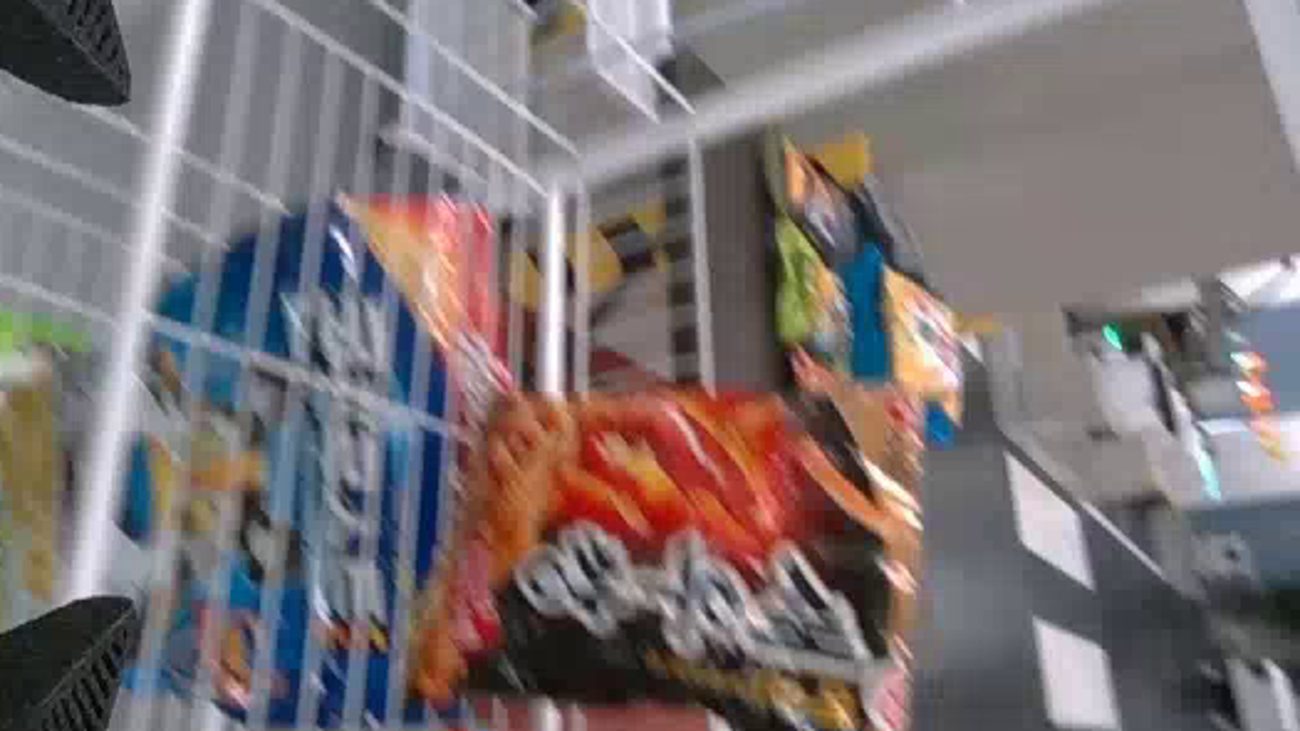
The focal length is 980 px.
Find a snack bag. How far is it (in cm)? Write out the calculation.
Location: (664, 543)
Opposite edges: (462, 521), (903, 601)
Span in pixels = √((903 - 462)² + (601 - 521)²) = 448 px
True span ≈ 18.5 cm
Depth = focal length × true span / span in pixels = 980 × 18.5 / 448 = 40.5 cm
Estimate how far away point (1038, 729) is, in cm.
479.1
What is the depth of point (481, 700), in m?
0.427
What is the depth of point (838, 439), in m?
0.403
